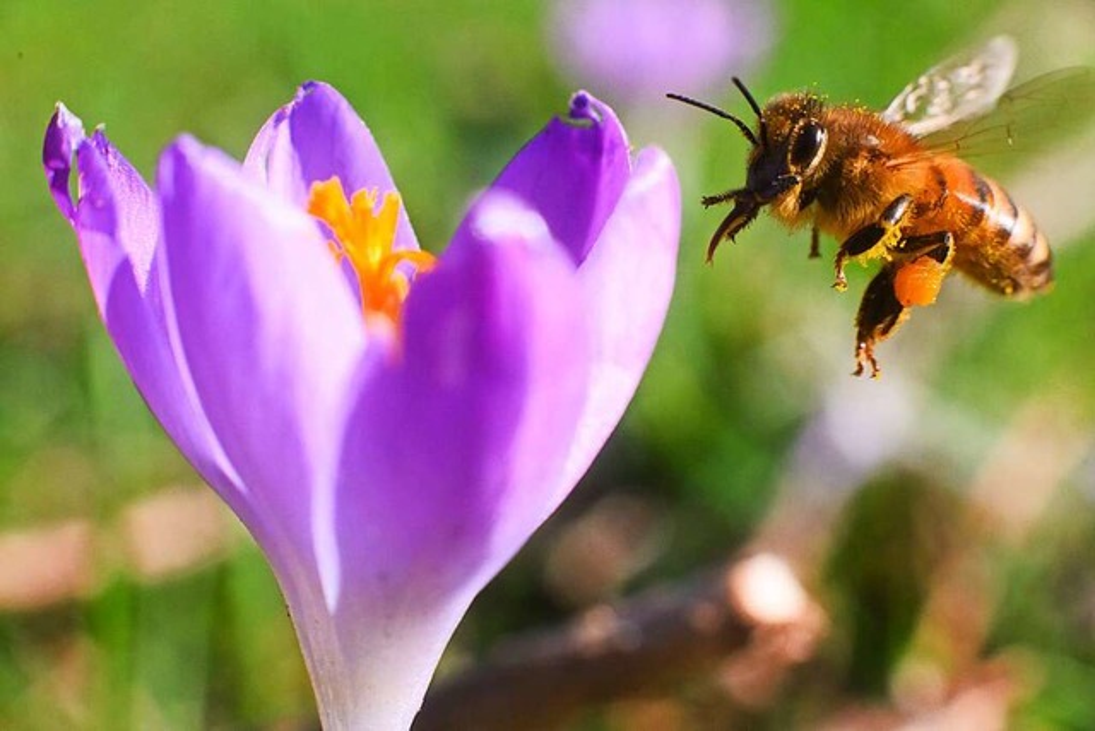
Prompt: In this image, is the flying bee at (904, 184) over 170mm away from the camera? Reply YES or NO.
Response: NO

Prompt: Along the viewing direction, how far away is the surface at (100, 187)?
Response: 74mm

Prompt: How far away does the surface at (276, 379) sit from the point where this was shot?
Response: 71mm

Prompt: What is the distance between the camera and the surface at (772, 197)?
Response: 92mm

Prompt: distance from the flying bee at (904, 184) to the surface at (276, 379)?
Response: 35mm

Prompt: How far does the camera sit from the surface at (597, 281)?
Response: 74mm

